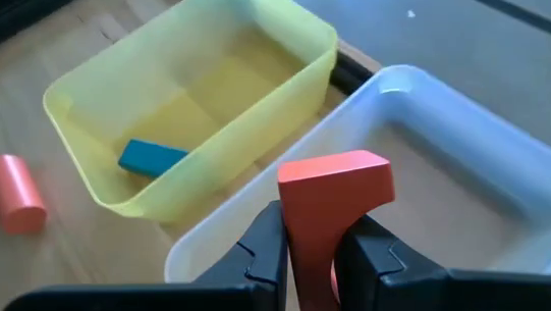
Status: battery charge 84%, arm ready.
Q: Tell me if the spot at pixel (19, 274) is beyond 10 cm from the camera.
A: yes
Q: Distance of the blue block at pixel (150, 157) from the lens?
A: 25.7 cm
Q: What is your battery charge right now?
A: 84%
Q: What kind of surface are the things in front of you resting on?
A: They are resting on a light brown, wood-like surface.
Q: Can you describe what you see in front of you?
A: My dark gripper is holding a red piece with a curved cut-out, close to the camera. Behind it are a yellow container with a teal-blue block inside and a whitish, translucent container that looks empty. A red rounded piece lies off to the left.
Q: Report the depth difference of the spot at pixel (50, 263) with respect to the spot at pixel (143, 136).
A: -4.5 cm
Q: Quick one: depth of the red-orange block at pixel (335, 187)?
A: 8.5 cm
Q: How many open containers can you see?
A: Two containers
